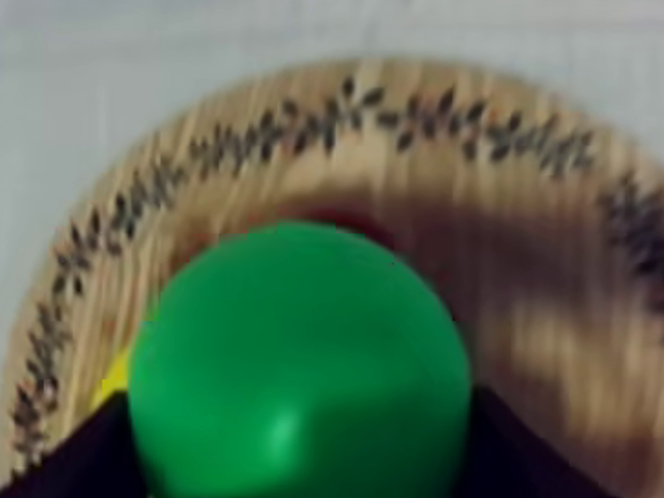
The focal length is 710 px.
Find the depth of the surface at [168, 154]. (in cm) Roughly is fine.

28

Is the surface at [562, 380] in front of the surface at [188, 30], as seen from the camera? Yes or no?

yes

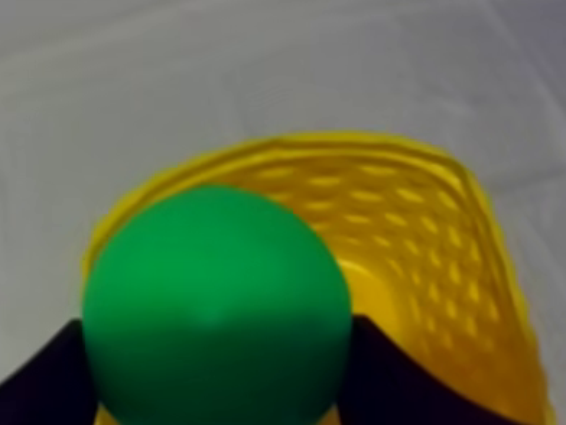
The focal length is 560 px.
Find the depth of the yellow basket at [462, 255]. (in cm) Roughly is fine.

27

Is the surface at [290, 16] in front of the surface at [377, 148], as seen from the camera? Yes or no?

no

